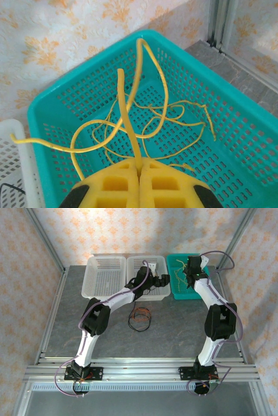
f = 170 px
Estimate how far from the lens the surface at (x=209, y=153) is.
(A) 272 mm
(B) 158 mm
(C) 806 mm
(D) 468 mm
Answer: A
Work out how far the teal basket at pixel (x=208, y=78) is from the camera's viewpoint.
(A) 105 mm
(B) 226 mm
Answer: B
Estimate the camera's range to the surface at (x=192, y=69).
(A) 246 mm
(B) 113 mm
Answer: A
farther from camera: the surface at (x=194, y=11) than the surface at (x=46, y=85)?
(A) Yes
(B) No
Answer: A
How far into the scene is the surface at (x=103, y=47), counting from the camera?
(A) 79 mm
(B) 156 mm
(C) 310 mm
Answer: C
